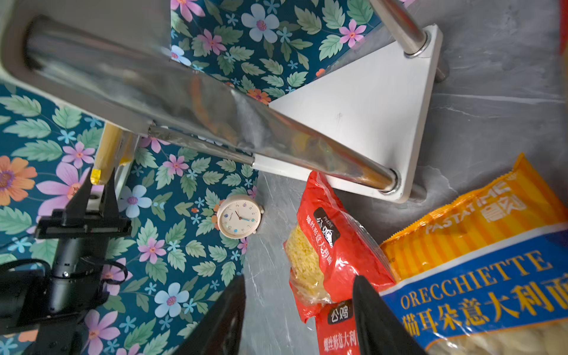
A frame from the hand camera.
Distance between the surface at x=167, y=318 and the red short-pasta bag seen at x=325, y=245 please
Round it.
Approximately 24 in.
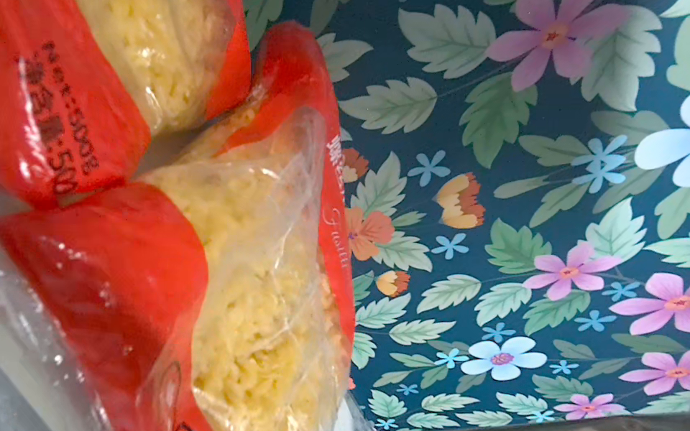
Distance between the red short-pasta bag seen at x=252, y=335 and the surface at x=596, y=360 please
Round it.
Approximately 23 in.
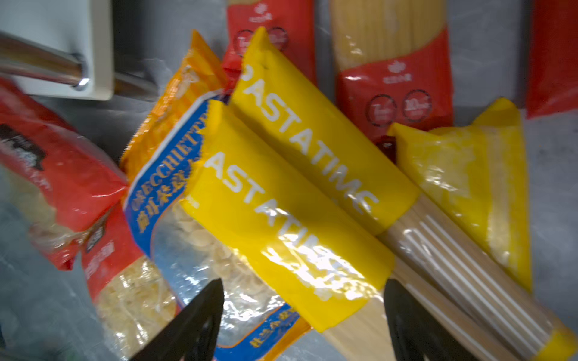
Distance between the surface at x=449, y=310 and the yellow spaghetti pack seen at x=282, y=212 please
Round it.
Approximately 4 in.
